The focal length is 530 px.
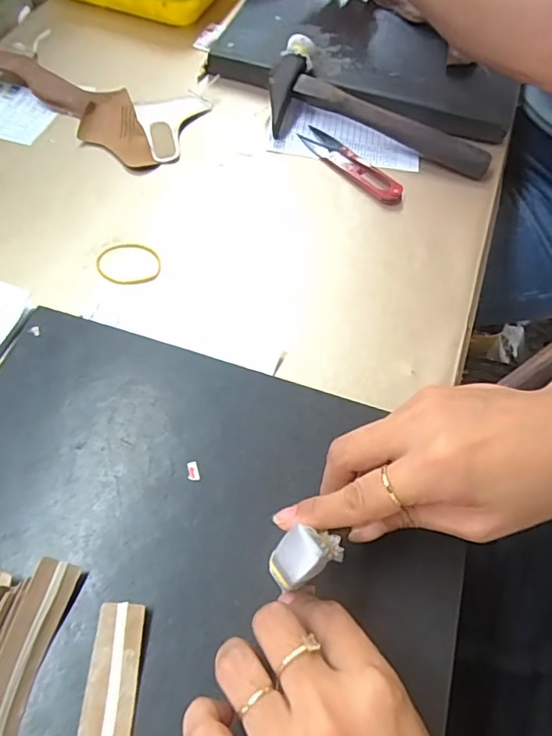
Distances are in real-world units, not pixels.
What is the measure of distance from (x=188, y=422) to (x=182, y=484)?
0.040 m

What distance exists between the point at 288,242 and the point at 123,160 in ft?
0.565

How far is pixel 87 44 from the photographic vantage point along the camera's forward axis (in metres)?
0.559

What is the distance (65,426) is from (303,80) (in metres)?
0.380

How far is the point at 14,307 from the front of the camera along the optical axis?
0.382m

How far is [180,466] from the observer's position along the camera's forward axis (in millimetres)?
312

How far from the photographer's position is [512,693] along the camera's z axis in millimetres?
367

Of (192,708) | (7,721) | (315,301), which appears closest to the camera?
(192,708)

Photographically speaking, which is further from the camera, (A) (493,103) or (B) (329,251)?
(A) (493,103)

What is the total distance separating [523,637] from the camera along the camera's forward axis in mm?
401

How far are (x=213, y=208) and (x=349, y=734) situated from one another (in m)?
0.381

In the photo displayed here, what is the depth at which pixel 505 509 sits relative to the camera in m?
0.220

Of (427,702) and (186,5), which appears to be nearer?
(427,702)

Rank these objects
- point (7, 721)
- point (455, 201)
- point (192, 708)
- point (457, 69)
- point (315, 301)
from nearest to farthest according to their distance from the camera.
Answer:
point (192, 708)
point (7, 721)
point (315, 301)
point (455, 201)
point (457, 69)

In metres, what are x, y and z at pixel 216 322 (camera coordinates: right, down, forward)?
(-0.043, -0.034, 0.389)

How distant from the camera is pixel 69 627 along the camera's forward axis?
10.54 inches

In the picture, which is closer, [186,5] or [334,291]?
[334,291]

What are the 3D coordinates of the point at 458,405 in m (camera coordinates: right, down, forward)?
(0.081, 0.017, 0.235)

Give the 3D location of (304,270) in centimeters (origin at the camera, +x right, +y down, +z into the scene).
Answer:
(2.2, -7.7, 41.6)

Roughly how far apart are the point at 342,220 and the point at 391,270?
6.3 centimetres

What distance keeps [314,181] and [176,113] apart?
0.148 metres

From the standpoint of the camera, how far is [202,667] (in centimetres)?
26.4

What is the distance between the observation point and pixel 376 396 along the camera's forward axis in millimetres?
367
